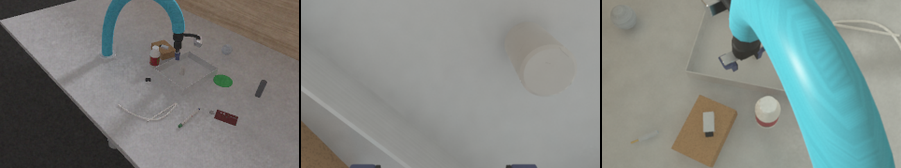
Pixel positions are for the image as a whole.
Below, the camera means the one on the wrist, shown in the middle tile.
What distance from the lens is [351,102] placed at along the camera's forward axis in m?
0.149

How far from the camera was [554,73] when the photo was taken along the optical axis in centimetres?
11.6

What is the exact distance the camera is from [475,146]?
0.186m

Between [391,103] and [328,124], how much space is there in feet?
0.152

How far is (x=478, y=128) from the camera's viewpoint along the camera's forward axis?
18.0 centimetres

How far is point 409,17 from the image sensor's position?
15.2cm

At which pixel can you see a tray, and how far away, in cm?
[453, 67], 16.4 cm

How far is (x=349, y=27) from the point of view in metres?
0.155

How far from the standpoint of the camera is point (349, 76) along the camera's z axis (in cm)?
16.4

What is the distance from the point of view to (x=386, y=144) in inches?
5.75

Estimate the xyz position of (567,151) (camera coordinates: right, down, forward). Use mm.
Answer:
(74, 43, 185)

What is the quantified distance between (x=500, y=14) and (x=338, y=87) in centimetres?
9.3

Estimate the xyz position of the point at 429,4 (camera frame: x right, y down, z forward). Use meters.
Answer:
(-0.011, -0.042, 0.149)

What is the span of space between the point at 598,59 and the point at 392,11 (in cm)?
11.5
